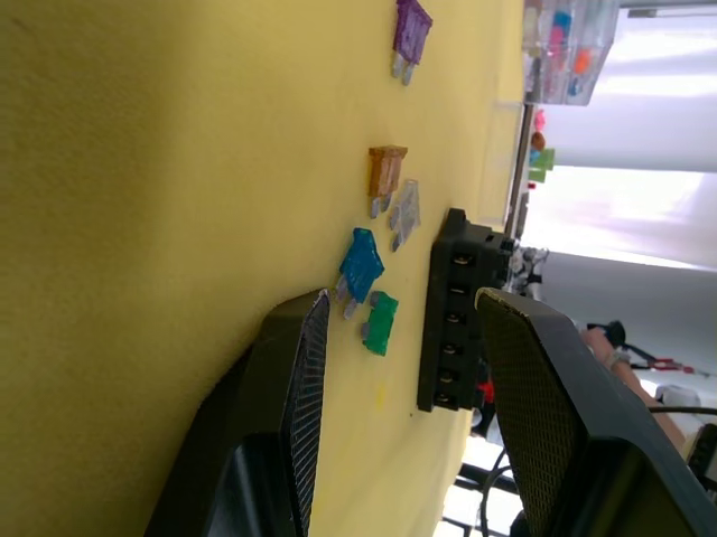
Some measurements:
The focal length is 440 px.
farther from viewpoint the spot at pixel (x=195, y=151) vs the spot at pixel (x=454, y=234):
The spot at pixel (x=454, y=234)
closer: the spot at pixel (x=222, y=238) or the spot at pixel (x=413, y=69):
The spot at pixel (x=222, y=238)
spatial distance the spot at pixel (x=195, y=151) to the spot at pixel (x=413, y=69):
0.099m
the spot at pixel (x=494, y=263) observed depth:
0.205m
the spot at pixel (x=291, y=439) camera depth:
0.062m
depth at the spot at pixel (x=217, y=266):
0.071m
